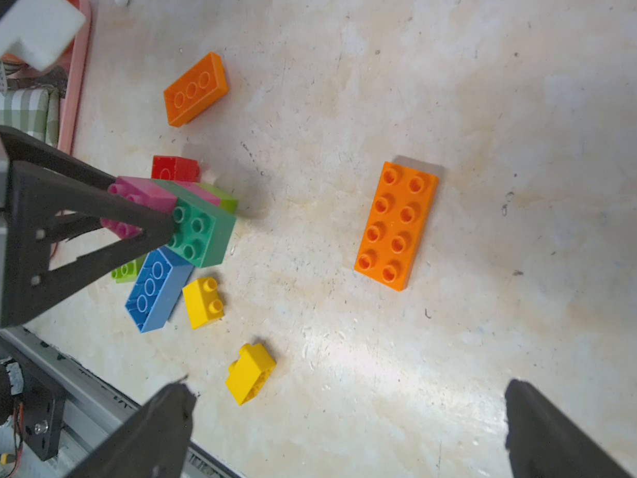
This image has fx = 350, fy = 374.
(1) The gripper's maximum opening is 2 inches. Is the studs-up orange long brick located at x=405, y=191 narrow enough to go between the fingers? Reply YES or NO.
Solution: YES
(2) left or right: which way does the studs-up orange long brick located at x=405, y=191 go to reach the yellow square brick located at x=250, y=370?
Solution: left
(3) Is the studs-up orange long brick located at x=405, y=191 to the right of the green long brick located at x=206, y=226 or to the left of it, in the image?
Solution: right
